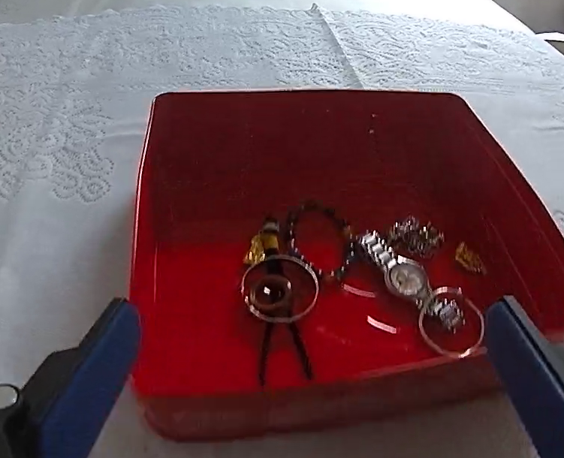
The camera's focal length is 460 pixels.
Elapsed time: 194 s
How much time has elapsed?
The elapsed time is 194 s.
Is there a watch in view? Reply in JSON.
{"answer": "yes"}
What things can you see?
I can see a tray, a metal watch, a beaded bracelet, hoops, other small jewelry, a tablecloth and gripper fingers.
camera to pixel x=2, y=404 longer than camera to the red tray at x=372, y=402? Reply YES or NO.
NO
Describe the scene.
A shiny red tray sits on a white, lace-patterned tablecloth. Several pieces of jewelry and a watch lie inside it. Two blue gripper fingers reach in from the lower corners.
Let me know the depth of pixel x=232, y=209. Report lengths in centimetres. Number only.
33.9
